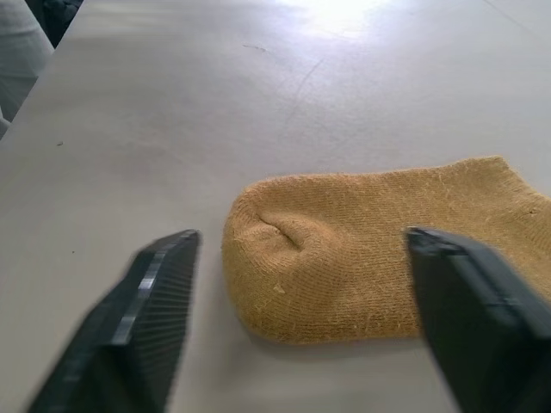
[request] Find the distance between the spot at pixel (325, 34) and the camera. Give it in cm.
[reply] 27.4 centimeters
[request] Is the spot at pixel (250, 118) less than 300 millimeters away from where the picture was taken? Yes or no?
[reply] yes
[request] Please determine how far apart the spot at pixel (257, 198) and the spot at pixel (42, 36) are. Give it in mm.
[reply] 602 millimeters
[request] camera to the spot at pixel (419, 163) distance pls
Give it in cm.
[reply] 17.6 centimeters
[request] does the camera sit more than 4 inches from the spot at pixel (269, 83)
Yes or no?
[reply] yes
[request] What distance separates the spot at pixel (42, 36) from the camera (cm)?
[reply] 54.0 centimeters
